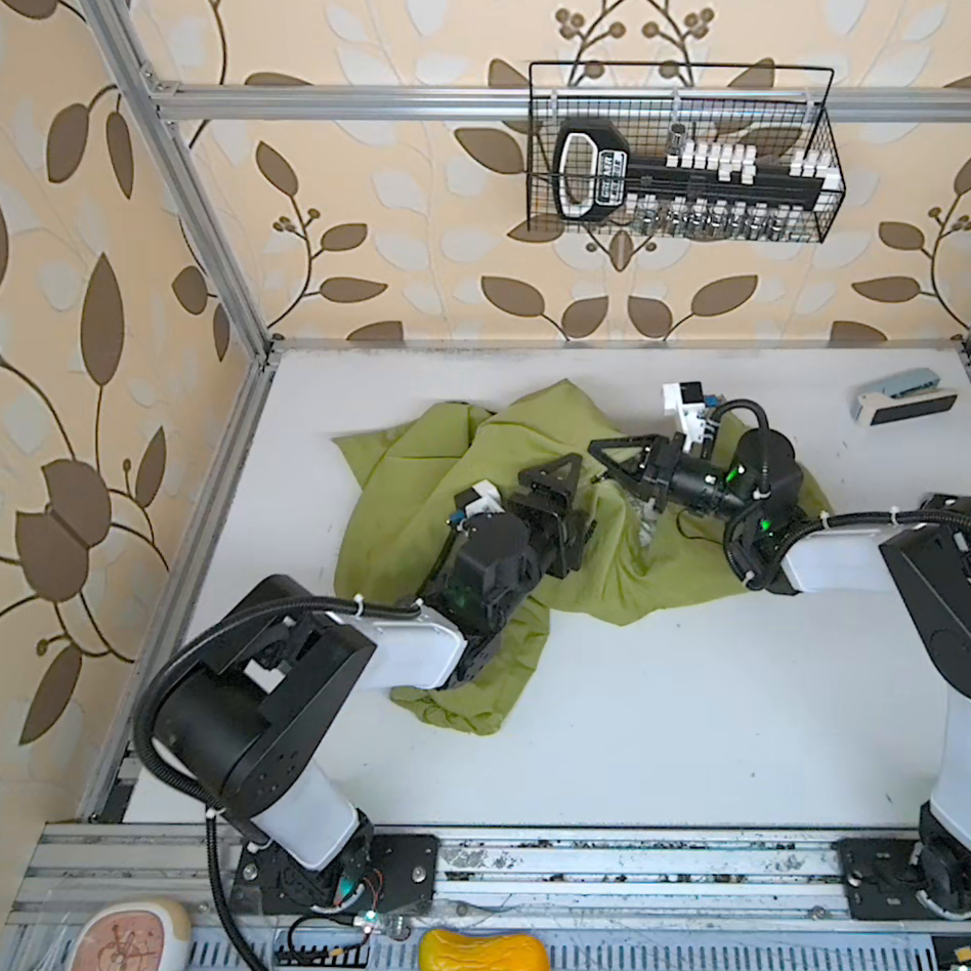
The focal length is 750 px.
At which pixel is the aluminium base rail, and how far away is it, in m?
(197, 873), 0.766 m
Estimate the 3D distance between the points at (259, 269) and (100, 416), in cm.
37.4
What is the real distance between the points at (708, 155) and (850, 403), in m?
0.490
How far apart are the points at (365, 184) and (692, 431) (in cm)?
57.5
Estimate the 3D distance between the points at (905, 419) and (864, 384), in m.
0.086
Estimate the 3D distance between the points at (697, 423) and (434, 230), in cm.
50.7
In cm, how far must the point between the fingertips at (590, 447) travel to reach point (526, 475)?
8.9
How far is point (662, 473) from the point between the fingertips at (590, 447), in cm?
10.7
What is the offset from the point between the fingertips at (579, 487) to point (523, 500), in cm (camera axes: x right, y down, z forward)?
-6.0, 0.6, -9.0
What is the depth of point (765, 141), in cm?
96.0
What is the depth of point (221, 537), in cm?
101.7
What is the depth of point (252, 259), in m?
1.146
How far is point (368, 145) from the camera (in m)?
0.998
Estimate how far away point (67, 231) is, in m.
0.817
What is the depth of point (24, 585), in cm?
75.6
